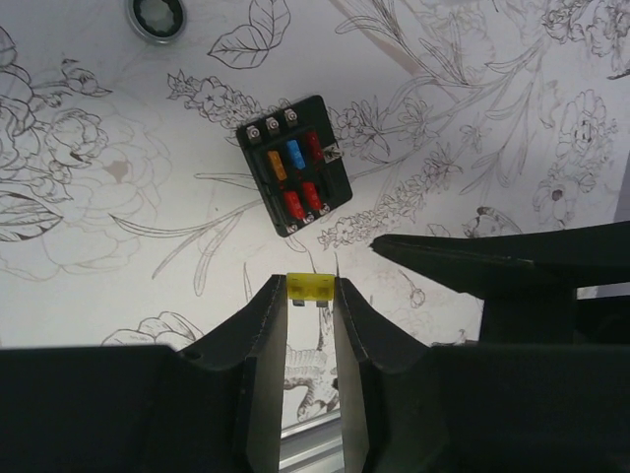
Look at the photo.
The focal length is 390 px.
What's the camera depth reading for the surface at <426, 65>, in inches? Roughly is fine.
13 in

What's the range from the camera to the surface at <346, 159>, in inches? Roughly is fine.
12 in

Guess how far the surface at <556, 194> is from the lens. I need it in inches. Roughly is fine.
19 in

